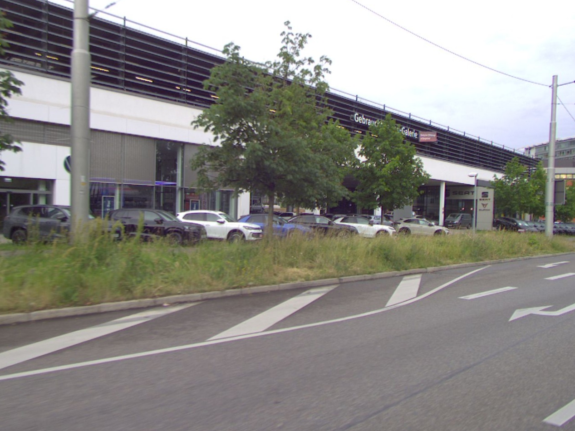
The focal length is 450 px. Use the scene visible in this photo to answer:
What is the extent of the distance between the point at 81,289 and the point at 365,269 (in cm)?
847

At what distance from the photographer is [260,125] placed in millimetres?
11305

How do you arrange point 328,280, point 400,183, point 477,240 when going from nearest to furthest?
point 328,280 → point 477,240 → point 400,183

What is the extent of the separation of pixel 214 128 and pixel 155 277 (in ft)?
14.6

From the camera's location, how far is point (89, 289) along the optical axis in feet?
24.0

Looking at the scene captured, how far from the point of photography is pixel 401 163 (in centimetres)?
3369

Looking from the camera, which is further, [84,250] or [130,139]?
[130,139]

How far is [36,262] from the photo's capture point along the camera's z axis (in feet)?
30.6

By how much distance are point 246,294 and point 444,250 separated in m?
11.5

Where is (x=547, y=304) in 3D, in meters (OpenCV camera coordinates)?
(5.02, 1.66, 9.37)

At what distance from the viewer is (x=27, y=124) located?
2288 cm

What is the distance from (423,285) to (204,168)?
7138 millimetres

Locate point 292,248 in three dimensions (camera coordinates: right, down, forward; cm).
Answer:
(11, 96, 1383)

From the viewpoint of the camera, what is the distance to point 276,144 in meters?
12.0

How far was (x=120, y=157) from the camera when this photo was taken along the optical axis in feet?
88.6

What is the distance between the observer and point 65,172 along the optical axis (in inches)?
947

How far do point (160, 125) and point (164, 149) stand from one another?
966 centimetres

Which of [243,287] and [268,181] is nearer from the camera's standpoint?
[243,287]

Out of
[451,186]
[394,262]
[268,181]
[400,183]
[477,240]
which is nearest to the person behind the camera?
[268,181]

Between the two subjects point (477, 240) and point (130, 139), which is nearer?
point (477, 240)

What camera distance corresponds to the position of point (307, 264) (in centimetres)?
1301

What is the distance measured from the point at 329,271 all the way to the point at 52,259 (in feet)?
22.9

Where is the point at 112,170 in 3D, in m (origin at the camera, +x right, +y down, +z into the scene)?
(-10.69, -2.64, 26.58)
